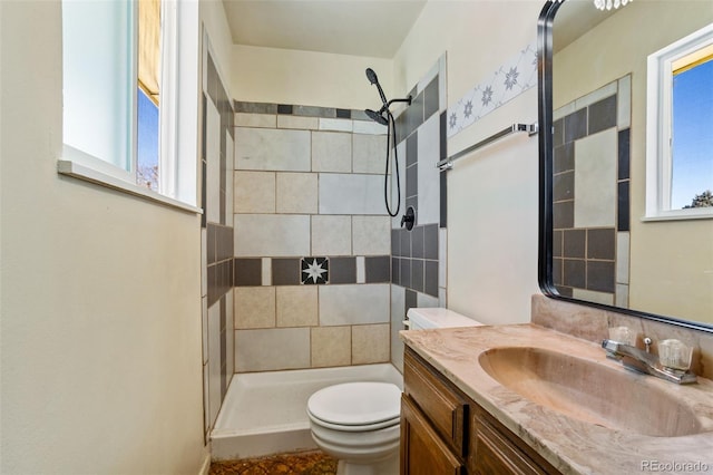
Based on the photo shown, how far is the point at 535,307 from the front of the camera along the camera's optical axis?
1076mm

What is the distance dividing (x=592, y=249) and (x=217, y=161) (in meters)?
1.80

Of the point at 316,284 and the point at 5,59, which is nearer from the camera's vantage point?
the point at 5,59

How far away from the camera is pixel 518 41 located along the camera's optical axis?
118 centimetres

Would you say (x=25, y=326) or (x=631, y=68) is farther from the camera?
(x=631, y=68)

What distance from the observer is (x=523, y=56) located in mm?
1148

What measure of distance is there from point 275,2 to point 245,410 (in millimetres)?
2444

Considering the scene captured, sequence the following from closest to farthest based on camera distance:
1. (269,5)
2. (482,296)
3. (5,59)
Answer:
(5,59), (482,296), (269,5)

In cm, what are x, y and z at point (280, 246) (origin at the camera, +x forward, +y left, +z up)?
(244, 56, -7)

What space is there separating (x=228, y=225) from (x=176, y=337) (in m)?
1.12

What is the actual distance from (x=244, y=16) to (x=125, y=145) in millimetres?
1545

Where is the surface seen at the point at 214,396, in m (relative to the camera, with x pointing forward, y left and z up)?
(1.76, 0.76, -0.85)

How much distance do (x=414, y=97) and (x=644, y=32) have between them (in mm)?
1451

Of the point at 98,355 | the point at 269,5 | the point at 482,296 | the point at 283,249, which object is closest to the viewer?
the point at 98,355

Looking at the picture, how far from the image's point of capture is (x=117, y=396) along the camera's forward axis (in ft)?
2.58

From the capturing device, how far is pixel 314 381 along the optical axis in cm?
237

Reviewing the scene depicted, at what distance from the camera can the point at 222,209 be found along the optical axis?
2000 mm

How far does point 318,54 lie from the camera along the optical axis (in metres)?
2.50

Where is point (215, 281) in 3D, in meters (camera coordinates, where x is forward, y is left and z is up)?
(1.80, 0.77, -0.24)

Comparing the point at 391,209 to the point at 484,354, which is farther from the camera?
the point at 391,209

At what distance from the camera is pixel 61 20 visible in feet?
2.01

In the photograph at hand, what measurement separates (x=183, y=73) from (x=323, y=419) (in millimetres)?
1585

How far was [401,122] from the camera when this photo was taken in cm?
236
